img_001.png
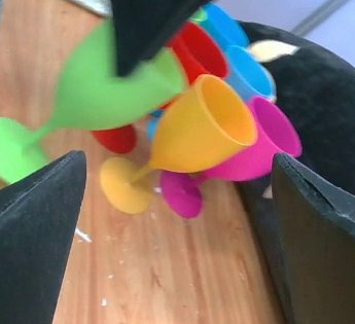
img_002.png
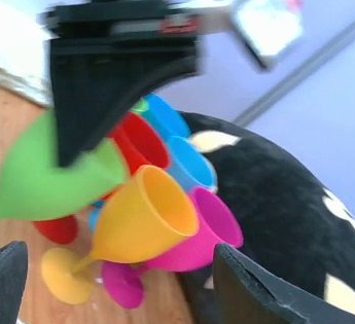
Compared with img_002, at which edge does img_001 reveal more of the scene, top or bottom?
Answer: bottom
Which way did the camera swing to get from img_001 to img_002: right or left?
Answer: right
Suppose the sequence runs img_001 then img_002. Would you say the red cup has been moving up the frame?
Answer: no
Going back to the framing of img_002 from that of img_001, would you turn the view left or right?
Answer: right
